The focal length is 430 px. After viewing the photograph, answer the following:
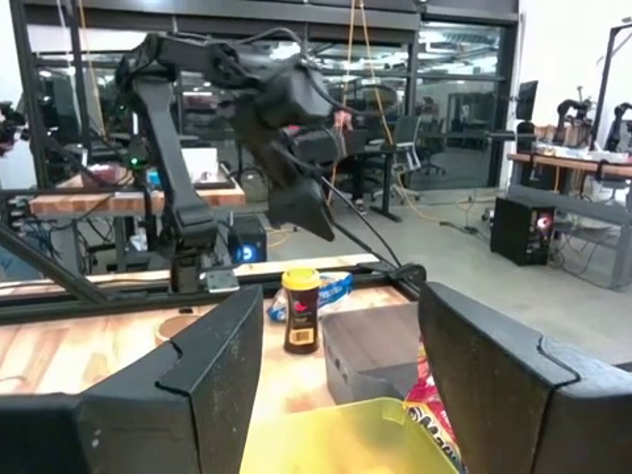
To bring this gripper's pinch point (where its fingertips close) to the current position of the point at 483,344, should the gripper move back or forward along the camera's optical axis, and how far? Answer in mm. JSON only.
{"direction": "back", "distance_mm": 34}

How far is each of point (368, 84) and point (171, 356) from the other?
5123mm

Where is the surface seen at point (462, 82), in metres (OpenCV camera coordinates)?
(1.779, -1.875, 5.192)

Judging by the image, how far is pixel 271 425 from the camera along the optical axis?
349 mm

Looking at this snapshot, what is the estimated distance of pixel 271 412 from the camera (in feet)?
1.506

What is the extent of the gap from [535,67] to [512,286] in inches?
109.11

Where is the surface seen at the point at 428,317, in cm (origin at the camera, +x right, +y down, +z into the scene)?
(2.6, 1.9, 10.1)

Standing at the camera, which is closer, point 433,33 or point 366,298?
point 366,298

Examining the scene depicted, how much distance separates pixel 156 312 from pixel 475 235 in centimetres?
424.5

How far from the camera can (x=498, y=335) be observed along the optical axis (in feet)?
0.248

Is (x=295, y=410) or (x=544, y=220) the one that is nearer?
(x=295, y=410)

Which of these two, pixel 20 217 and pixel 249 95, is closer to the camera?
pixel 249 95

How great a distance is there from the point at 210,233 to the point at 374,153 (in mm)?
4560

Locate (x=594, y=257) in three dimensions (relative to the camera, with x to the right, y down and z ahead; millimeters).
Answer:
(2258, 166, 3480)

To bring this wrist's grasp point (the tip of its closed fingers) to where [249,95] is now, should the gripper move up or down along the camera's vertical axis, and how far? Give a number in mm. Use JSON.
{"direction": "up", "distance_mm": 188}

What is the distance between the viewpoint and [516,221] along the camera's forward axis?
3.542m

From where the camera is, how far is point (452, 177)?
551.4 centimetres

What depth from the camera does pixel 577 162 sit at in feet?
10.284

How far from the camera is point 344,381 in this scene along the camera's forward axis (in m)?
0.440

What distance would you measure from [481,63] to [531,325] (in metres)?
3.774

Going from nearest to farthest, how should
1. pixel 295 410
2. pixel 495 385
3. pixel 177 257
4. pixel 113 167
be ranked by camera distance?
pixel 495 385, pixel 295 410, pixel 177 257, pixel 113 167

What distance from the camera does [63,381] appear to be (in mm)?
510

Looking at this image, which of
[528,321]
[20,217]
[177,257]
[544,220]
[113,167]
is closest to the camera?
[177,257]

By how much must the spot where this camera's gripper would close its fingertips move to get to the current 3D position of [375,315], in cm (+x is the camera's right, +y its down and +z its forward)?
(6.3, 7.6, 40.8)

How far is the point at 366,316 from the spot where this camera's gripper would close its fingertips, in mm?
415

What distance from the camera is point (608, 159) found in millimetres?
3103

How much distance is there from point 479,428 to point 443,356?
0.017m
